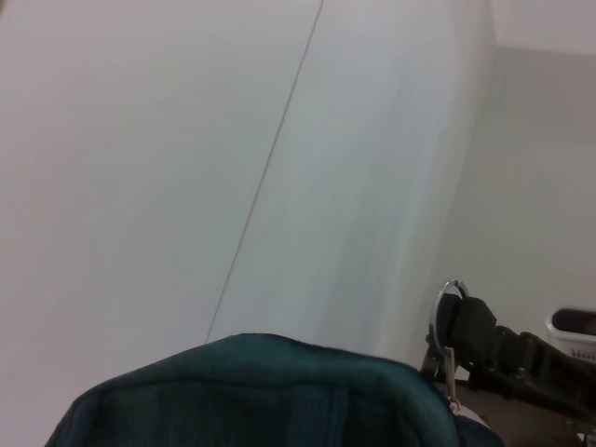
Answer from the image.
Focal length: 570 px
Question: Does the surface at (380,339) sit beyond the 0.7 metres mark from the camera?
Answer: yes

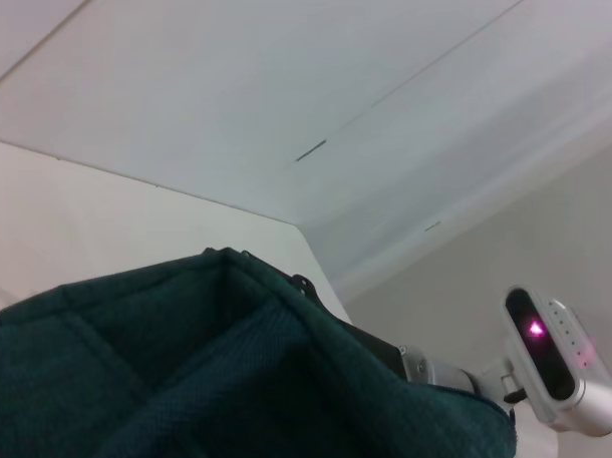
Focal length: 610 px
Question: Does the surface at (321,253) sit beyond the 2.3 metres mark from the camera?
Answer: no

